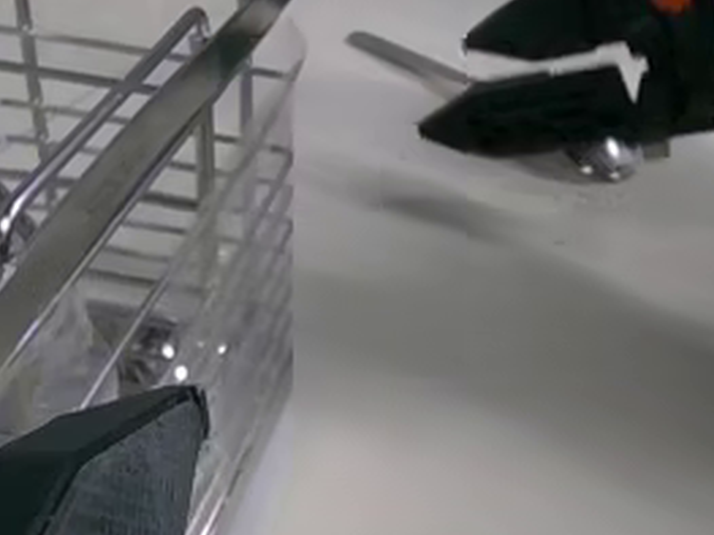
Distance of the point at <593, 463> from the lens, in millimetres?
309 millimetres
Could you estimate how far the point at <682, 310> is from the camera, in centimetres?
37.4 centimetres
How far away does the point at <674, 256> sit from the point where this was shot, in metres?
0.404 metres
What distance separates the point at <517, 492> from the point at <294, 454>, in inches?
2.5 inches
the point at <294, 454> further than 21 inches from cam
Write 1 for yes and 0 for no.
0
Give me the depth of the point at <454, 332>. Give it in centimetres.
35.8 centimetres
